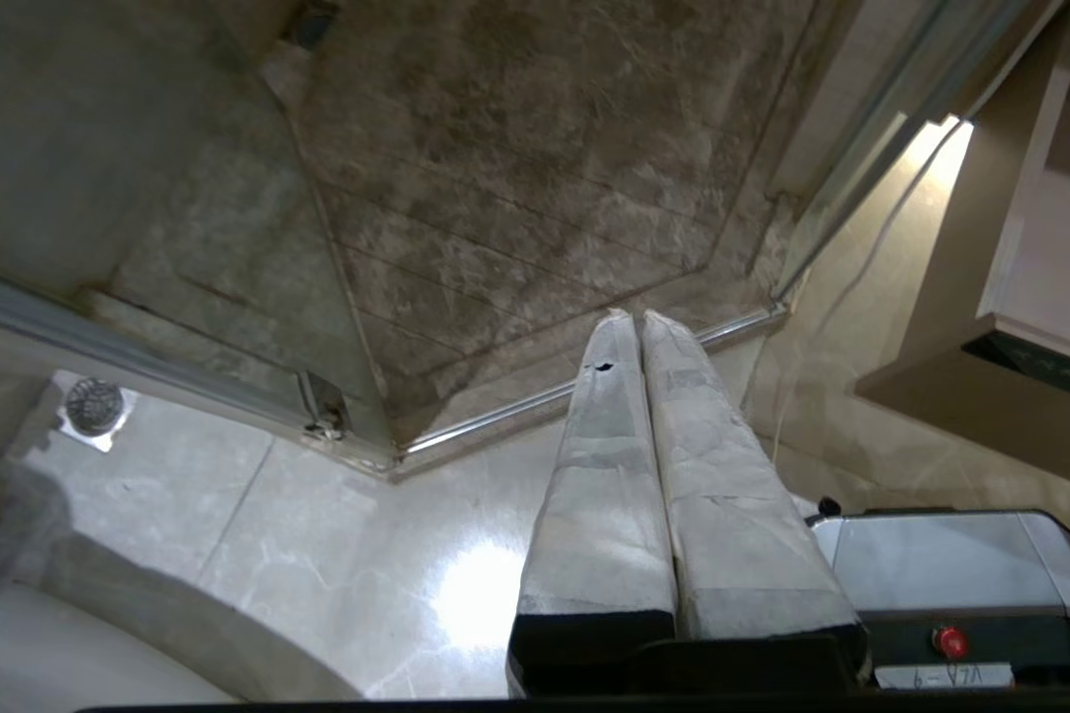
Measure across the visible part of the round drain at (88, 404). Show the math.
Actual size ≈ 8.0 cm
Edges: (69, 394), (118, 419)
Apparent size = √((118 − 69)² + (419 − 394)²) = 55 px
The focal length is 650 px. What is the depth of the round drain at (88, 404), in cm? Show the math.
Depth = focal length × actual size ÷ apparent size = 650 × 8.0 ÷ 55 = 94.5 cm
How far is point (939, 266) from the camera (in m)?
0.645
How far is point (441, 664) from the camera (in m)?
0.813
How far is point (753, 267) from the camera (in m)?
0.912
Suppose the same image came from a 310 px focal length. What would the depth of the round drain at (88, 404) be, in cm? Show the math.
Depth = focal length × actual size ÷ apparent size = 310 × 8.0 ÷ 55 = 45.1 cm
